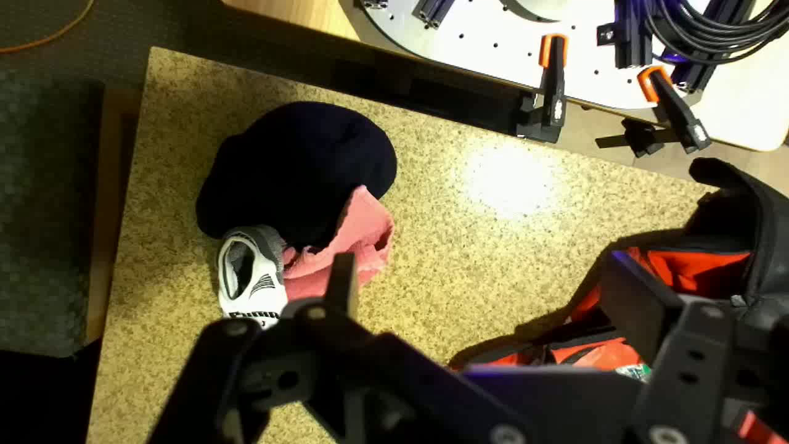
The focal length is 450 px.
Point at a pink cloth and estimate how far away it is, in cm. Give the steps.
Position in the image: (362, 238)
Endpoints: (288, 299), (388, 212)
Size in pixels = √((388 - 288)² + (299 - 212)²) = 133 px
Physical size ≈ 14.6 cm
Depth = focal length · physical size / size in pixels = 450 · 14.6 / 133 = 49.4 cm
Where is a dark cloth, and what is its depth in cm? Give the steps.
Position in the image: (313, 152)
Endpoints: (214, 163), (390, 185)
Size in pixels = √((390 - 214)² + (185 - 163)²) = 177 px
Physical size ≈ 18.7 cm
Depth = focal length · physical size / size in pixels = 450 · 18.7 / 177 = 47.5 cm
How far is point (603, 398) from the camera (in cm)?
8.9
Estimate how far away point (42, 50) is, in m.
1.142
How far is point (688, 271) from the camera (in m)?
0.486
